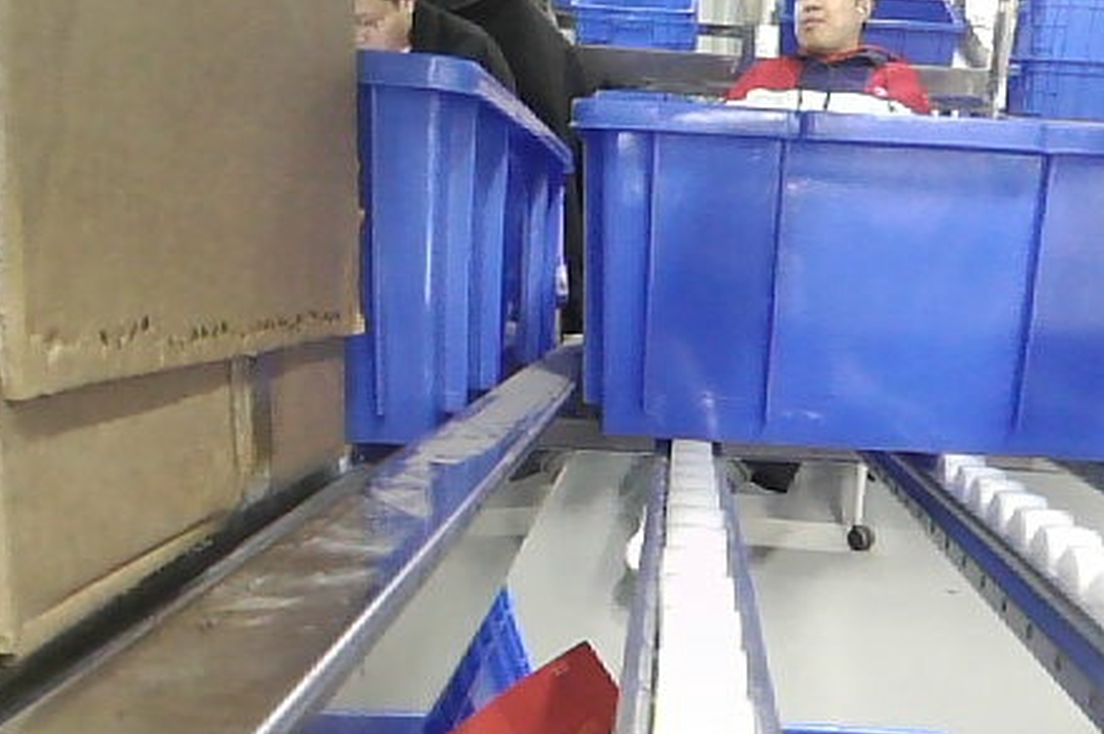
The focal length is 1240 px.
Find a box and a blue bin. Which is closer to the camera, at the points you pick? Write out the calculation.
Box: pixel (91, 267), depth ≈ 30.6 cm
Blue bin: pixel (901, 285), depth ≈ 66.2 cm
Comparison: 30.6 < 66.2
Answer: box
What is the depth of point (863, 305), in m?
0.67
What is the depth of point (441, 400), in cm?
62.5
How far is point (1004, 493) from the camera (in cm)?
56.2
